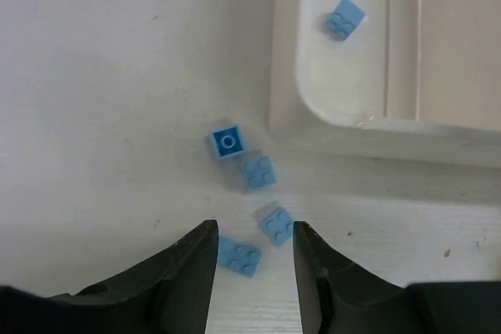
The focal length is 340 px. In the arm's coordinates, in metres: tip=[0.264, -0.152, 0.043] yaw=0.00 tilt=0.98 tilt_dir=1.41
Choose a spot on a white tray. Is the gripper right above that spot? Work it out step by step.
White tray: pixel (427, 83)
Spot straight below the gripper: (246, 226)
Error right in the image ≈ 0.114 m
Error up in the image ≈ 0.088 m
Image right, in the arm's axes = (cos(yaw), sin(yaw)) = (cos(0.00), sin(0.00)) = (1.000, 0.000)
Image up, in the arm's axes = (-sin(yaw), cos(yaw)) = (0.000, 1.000)
Move = error right × image right + error up × image up = 0.114 × (1.000, 0.000) + 0.088 × (0.000, 1.000) = (0.114, 0.088) m
Target = tip + move = (0.264, -0.152) + (0.114, 0.088) = (0.378, -0.064) m
Distance to move = √(0.114² + 0.088²) = 0.144 m
Lined up (within 0.02 m)? 0.144 ≥ 0.02, so no
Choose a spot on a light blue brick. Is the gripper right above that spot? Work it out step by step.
Light blue brick: pixel (258, 174)
Spot straight below the gripper: (246, 226)
Error right in the image ≈ 0.005 m
Error up in the image ≈ 0.028 m
Image right, in the arm's axes = (cos(yaw), sin(yaw)) = (cos(0.00), sin(0.00)) = (1.000, 0.000)
Image up, in the arm's axes = (-sin(yaw), cos(yaw)) = (0.000, 1.000)
Move = error right × image right + error up × image up = 0.005 × (1.000, 0.000) + 0.028 × (0.000, 1.000) = (0.005, 0.028) m
Target = tip + move = (0.264, -0.152) + (0.005, 0.028) = (0.269, -0.124) m
Distance to move = √(0.005² + 0.028²) = 0.028 m
Lined up (within 0.02 m)? 0.028 ≥ 0.02, so no
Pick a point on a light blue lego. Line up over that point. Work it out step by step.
Light blue lego: pixel (239, 257)
Spot straight below the gripper: (246, 226)
Error right in the image ≈ -0.004 m
Error up in the image ≈ -0.017 m
Image right, in the arm's axes = (cos(yaw), sin(yaw)) = (cos(0.00), sin(0.00)) = (1.000, 0.000)
Image up, in the arm's axes = (-sin(yaw), cos(yaw)) = (0.000, 1.000)
Move = error right × image right + error up × image up = -0.004 × (1.000, 0.000) + (-0.017) × (0.000, 1.000) = (-0.004, -0.017) m
Target = tip + move = (0.264, -0.152) + (-0.004, -0.017) = (0.260, -0.169) m
Distance to move = √((-0.004)² + (-0.017)²) = 0.017 m
Already lined up (within 0.02 m)? 0.017 < 0.02, so yes
